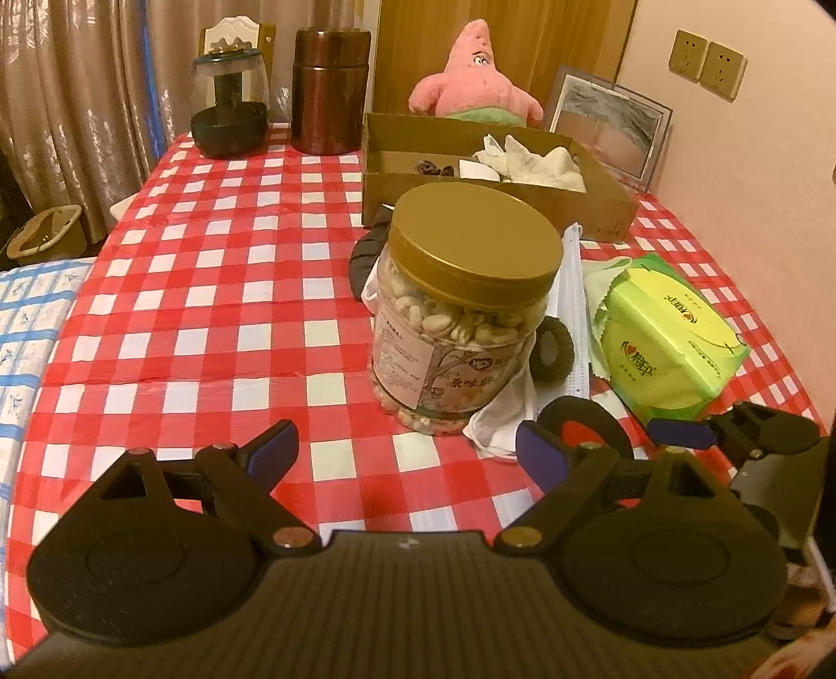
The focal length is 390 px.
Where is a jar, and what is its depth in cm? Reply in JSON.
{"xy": [468, 262], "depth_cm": 17.0}
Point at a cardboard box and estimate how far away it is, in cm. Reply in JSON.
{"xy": [396, 142], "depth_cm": 53.1}
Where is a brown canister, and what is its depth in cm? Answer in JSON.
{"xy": [332, 60], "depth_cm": 42.6}
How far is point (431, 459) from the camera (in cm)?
24.4
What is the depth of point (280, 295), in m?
0.33
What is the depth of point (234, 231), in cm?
38.0
